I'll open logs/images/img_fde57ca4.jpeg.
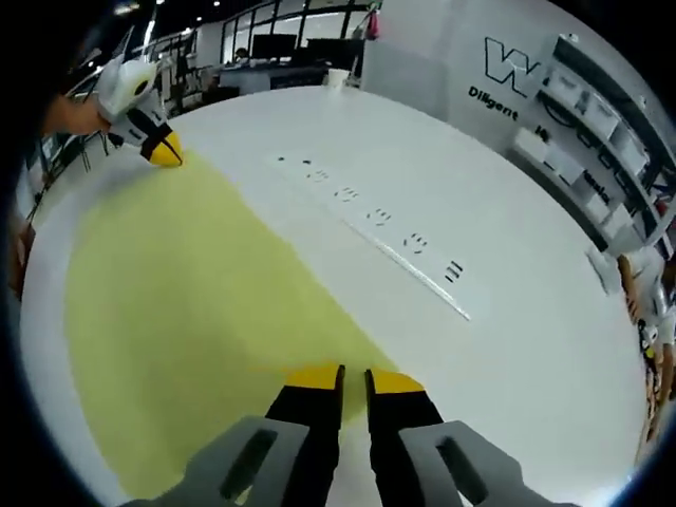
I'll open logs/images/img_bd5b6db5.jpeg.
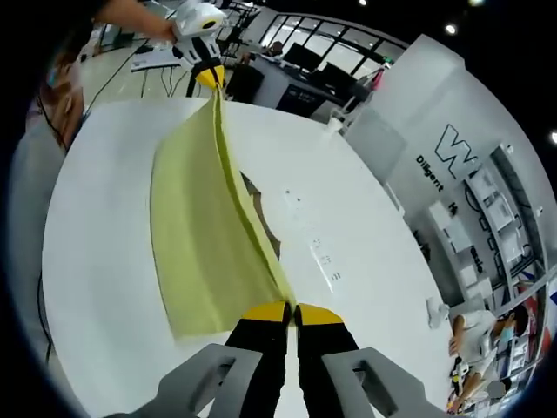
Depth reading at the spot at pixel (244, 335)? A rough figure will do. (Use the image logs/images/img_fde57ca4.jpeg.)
5 inches

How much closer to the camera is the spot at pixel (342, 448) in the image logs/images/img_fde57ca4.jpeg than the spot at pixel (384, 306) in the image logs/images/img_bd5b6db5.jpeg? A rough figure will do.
12 inches

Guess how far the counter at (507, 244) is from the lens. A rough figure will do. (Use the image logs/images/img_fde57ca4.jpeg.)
9 inches

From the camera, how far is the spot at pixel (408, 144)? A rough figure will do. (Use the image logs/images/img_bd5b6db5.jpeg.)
74 inches

